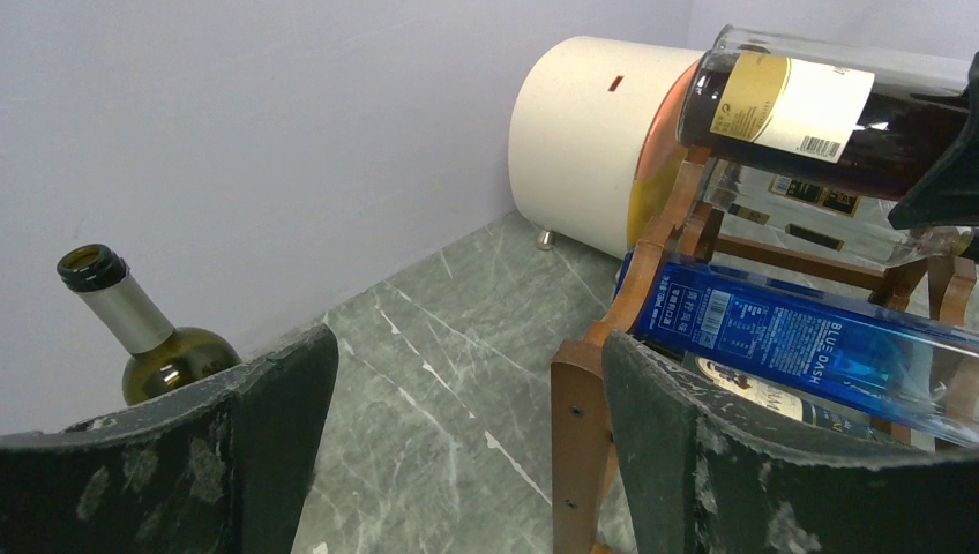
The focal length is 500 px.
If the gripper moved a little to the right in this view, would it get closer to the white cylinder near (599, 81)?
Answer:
Yes
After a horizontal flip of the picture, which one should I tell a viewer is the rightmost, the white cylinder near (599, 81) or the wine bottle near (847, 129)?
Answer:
The white cylinder
